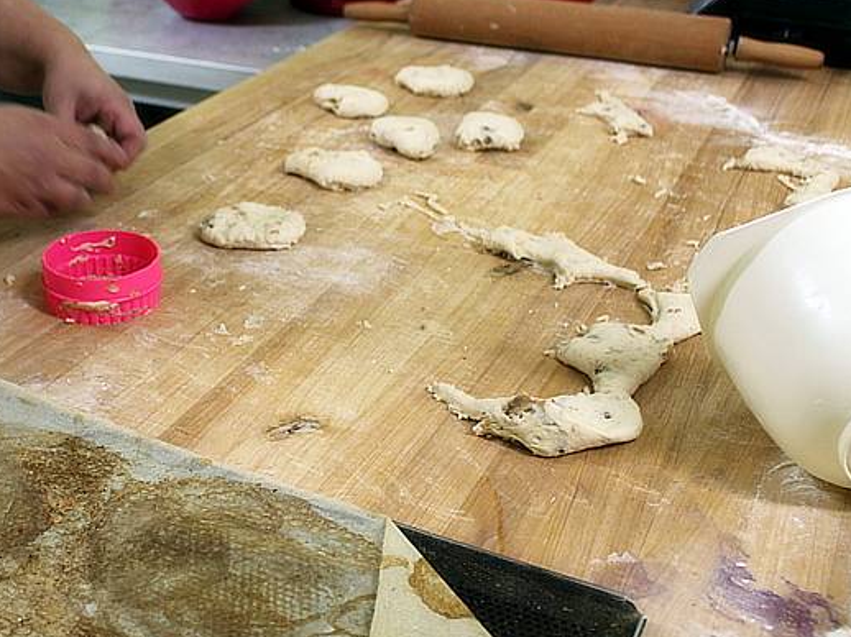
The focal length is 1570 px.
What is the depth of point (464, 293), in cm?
106.4
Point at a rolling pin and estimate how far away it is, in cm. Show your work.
Location: (579, 30)
Edge pixels: (345, 7), (822, 56)
Apparent size = sqrt((822 - 345)^2 + (56 - 7)^2) = 480 px
Actual size ≈ 43.5 cm
Depth = focal length * actual size / apparent size = 1570 * 43.5 / 480 = 142.3 cm
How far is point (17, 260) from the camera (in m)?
1.112
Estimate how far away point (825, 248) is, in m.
0.858
